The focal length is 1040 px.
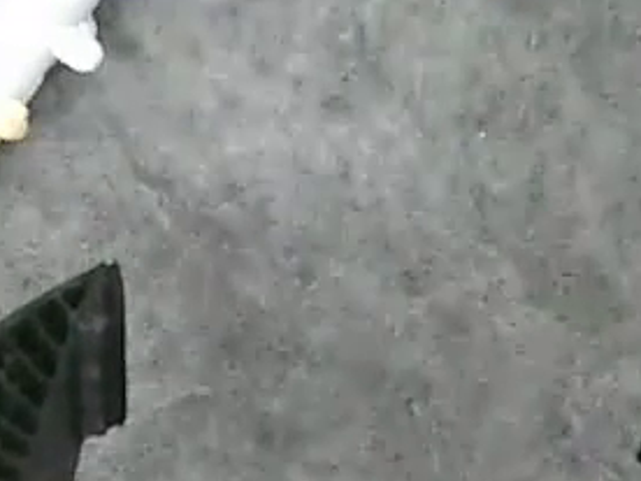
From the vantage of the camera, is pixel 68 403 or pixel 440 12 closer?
pixel 68 403

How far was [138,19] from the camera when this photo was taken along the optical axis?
5.63 inches

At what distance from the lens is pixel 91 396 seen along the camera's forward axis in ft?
0.386

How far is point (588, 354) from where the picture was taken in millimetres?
179

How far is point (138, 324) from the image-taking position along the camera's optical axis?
0.515 ft

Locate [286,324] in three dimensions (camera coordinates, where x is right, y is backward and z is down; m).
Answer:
(-0.005, -0.163, 0.013)

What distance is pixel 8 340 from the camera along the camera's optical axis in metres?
0.112

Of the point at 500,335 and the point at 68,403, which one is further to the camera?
the point at 500,335

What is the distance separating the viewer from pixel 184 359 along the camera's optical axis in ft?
0.527

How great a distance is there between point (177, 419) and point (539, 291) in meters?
0.061

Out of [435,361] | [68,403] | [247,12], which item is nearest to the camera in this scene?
[68,403]

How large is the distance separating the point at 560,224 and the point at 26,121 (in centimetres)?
8.6

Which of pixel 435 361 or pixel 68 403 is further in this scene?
pixel 435 361

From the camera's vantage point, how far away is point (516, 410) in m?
0.178

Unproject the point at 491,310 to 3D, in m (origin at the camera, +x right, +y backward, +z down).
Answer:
(0.027, -0.172, 0.011)

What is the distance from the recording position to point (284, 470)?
0.171m

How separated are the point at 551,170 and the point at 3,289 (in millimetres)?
86

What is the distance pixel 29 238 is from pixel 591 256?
0.291 ft

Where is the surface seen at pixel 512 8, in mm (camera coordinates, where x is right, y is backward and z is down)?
(29, -158, -35)

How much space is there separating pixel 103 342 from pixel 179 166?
41 millimetres

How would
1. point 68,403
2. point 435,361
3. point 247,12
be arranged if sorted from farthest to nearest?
point 435,361 > point 247,12 > point 68,403

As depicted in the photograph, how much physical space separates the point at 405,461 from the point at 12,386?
0.277ft

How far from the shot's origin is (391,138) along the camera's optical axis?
0.521 ft
